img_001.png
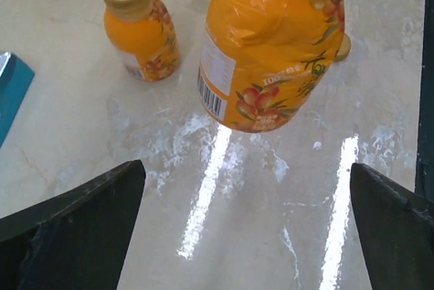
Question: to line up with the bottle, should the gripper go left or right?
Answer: Left

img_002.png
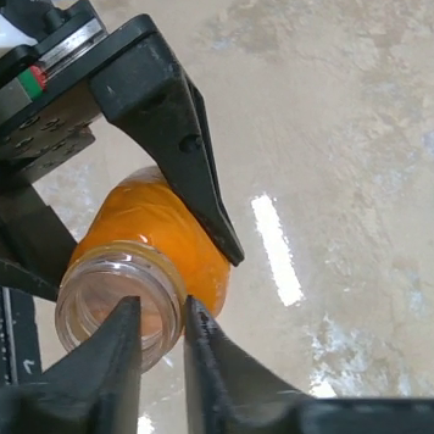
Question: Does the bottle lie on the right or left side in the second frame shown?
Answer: Left

